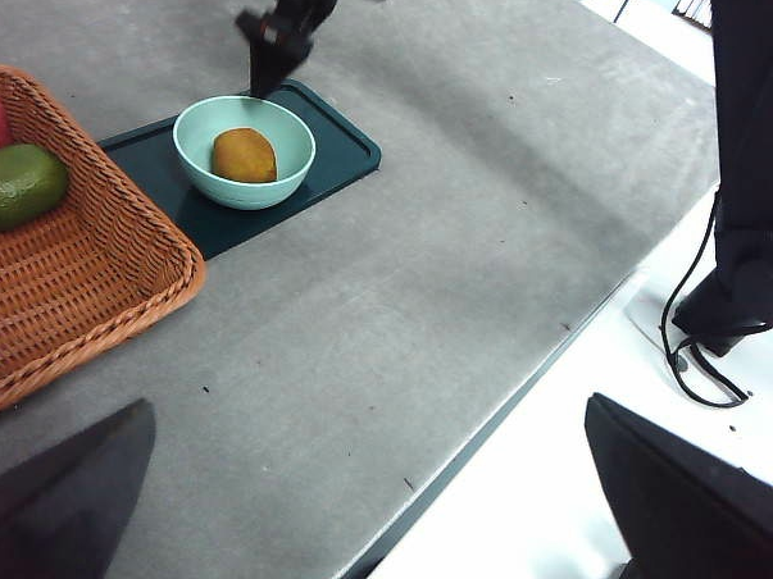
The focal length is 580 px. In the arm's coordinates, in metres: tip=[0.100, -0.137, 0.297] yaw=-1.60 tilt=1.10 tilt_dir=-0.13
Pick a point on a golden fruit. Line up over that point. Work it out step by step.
Golden fruit: pixel (245, 155)
Where the gripper would land: below the picture
Gap right in the picture ≈ -0.073 m
Gap up in the picture ≈ 0.359 m
Picture right, in the arm's axes = (cos(yaw), sin(yaw)) = (cos(-1.60), sin(-1.60)) = (-0.029, -1.000)
Picture up, in the arm's axes = (-sin(yaw), cos(yaw)) = (1.000, -0.029)
Move = gap right · picture right + gap up · picture up = -0.073 · (-0.029, -1.000) + 0.359 · (1.000, -0.029) = (0.361, 0.063) m
New position = tip + move = (0.100, -0.137) + (0.361, 0.063) = (0.461, -0.074) m
Length of the move = √(0.361² + 0.063²) = 0.366 m
Already lined up (within 0.02 m)? 0.366 ≥ 0.02, so no
